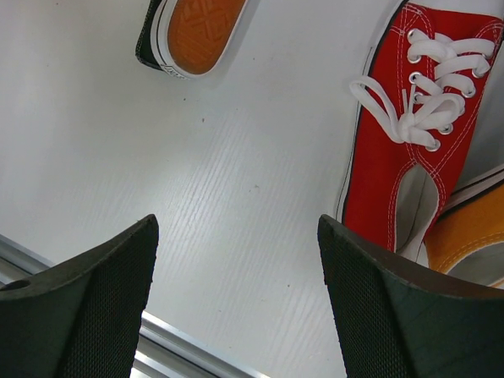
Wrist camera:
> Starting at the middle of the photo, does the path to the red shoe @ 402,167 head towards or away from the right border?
towards
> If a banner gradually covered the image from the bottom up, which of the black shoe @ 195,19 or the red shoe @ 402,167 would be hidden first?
the red shoe
